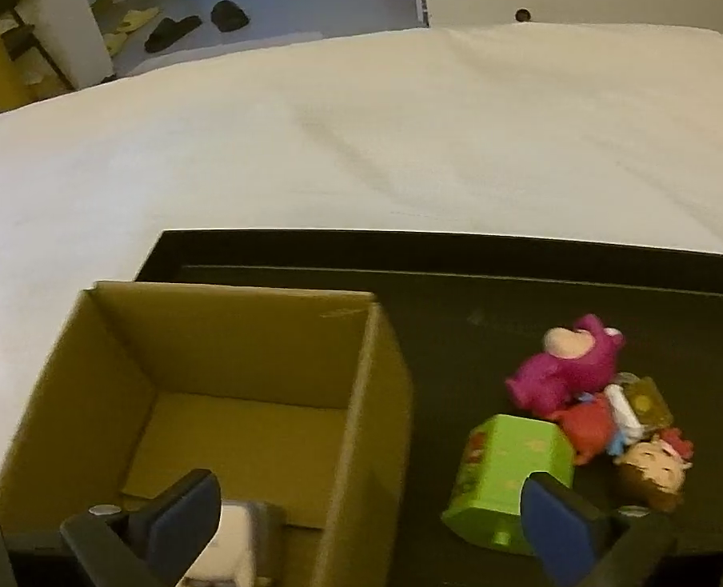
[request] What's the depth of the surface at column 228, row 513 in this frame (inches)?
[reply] 9.4 inches
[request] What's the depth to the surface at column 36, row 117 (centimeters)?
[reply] 70.2 centimeters
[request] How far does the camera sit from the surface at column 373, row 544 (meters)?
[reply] 0.220 meters
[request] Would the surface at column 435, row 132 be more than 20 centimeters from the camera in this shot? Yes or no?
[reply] yes
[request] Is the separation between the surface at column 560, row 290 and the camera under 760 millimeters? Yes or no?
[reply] yes
